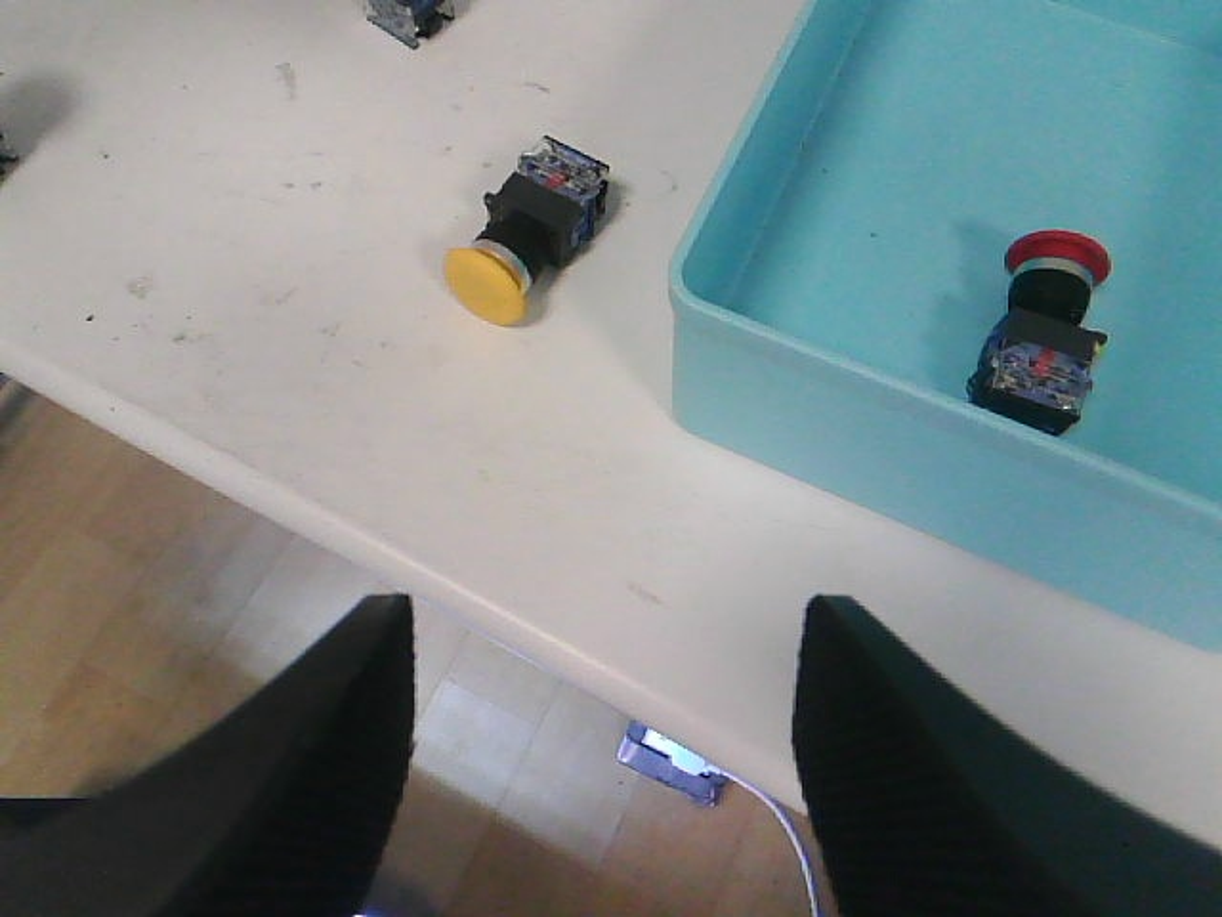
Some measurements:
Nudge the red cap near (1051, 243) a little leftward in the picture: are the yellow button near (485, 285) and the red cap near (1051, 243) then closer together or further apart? closer together
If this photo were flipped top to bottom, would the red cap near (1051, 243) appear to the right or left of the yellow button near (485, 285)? right
